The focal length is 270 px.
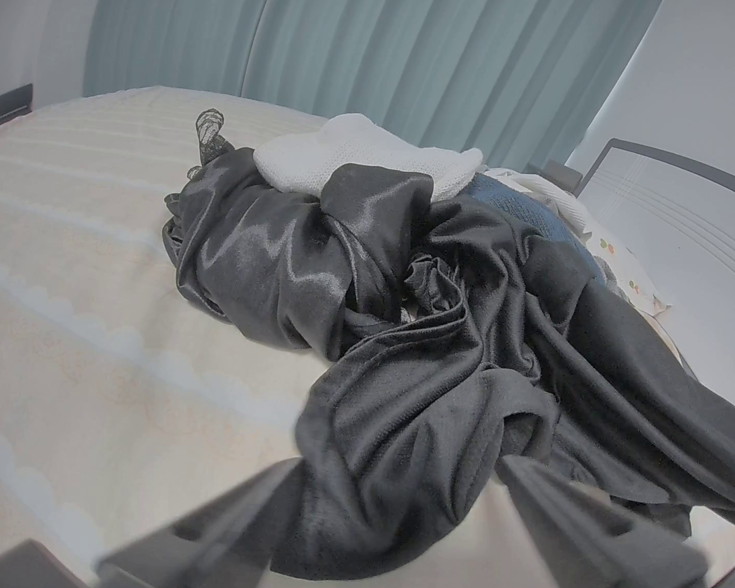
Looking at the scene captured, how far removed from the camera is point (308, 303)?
0.114m

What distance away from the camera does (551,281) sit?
14.6 cm

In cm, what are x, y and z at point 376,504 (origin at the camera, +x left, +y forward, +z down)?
(-0.1, 7.4, 7.0)

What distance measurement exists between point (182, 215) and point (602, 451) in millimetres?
296

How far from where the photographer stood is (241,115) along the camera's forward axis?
587 millimetres

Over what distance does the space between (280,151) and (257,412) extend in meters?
0.175

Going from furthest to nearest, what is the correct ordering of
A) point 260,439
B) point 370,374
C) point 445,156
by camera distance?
point 445,156 → point 370,374 → point 260,439

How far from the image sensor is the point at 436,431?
0.089 metres

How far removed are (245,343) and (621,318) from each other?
0.200 m

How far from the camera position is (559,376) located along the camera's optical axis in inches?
5.21

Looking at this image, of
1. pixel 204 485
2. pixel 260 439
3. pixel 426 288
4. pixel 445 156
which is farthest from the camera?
pixel 445 156

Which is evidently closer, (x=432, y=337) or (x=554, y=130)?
(x=432, y=337)

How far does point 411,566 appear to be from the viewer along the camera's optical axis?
0.219 feet

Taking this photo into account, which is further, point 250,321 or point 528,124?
point 528,124

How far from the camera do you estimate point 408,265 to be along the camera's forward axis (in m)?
0.156

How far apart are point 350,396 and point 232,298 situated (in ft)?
0.240

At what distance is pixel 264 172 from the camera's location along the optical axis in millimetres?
182

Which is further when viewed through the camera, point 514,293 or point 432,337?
point 514,293

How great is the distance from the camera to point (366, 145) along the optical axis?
17.2cm

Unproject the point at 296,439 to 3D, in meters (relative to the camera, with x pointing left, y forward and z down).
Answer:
(0.029, 0.094, 0.055)

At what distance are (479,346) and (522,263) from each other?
0.236 ft

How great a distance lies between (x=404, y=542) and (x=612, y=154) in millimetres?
1299

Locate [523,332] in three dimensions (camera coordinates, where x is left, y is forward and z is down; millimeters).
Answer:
(-100, 153, 23)
